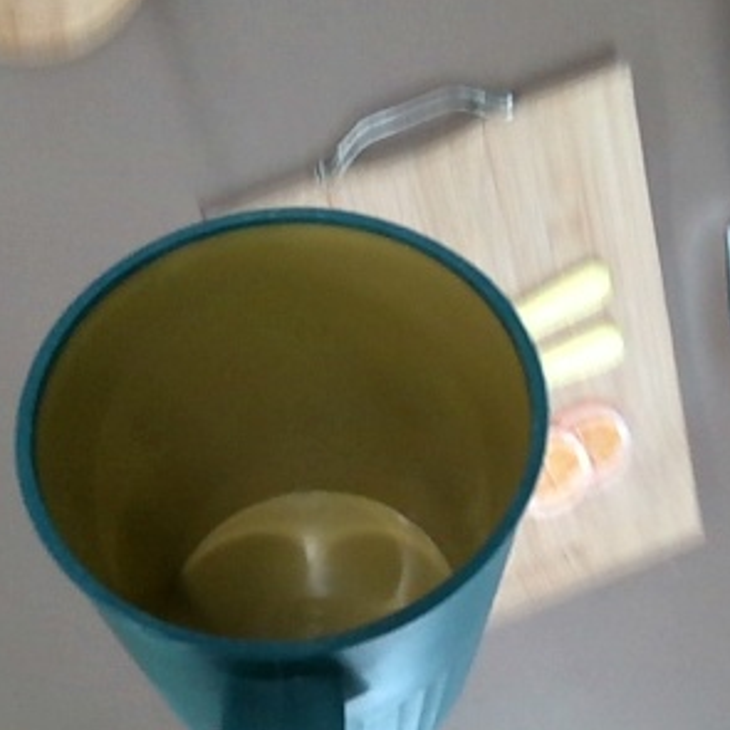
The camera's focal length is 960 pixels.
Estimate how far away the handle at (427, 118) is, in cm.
51.2
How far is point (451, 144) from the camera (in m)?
0.505
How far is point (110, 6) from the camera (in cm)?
44.7
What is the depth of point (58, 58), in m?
0.462
